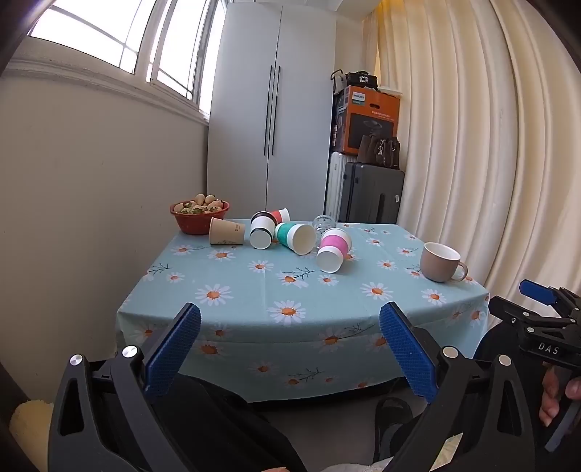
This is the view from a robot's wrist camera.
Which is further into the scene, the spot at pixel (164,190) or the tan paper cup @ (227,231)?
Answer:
the spot at pixel (164,190)
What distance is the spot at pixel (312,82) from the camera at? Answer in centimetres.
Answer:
149.3 cm
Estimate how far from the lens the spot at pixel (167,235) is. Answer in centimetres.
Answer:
108.2 cm
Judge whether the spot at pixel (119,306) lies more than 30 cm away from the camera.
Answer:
yep
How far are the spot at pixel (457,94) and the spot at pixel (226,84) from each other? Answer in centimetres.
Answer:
164.4 cm
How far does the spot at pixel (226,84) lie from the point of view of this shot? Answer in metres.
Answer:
1.423 m
